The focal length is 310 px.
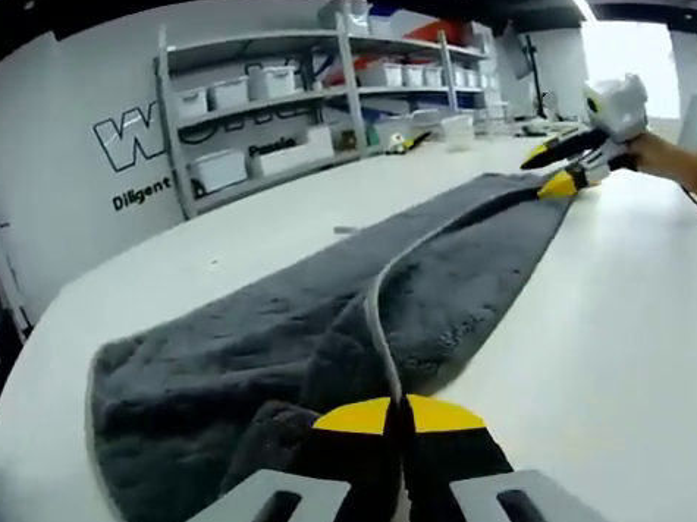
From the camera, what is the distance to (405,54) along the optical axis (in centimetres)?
329.5

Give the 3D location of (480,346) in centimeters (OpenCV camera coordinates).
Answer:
(8.0, 5.4, 17.5)

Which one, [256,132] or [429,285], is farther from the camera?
[256,132]

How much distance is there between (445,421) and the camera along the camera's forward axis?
0.086 metres

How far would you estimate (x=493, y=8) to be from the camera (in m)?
3.187

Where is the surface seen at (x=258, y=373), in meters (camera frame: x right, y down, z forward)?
(-0.055, 0.066, 0.172)

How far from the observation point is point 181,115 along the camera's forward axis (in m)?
1.793

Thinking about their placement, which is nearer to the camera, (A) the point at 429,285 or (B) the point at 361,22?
(A) the point at 429,285

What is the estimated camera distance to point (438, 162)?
0.865m

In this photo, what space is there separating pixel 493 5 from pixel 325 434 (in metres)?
5.327

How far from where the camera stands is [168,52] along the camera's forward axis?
57.28 inches

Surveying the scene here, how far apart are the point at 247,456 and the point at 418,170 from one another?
0.781 metres

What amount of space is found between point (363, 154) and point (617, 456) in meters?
2.684

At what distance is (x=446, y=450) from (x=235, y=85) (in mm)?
2474

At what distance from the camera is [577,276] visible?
205mm

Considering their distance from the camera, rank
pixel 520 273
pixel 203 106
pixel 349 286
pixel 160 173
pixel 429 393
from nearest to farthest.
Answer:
pixel 429 393 → pixel 520 273 → pixel 349 286 → pixel 203 106 → pixel 160 173

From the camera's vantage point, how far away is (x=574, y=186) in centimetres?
29.5

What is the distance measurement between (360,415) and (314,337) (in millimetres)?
118

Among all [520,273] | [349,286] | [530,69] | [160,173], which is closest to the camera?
[520,273]

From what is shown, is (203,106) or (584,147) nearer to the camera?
(584,147)

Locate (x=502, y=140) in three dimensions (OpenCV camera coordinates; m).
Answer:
(0.691, -0.565, 1.230)

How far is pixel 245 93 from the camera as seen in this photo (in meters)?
2.013

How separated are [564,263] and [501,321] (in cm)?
10.5
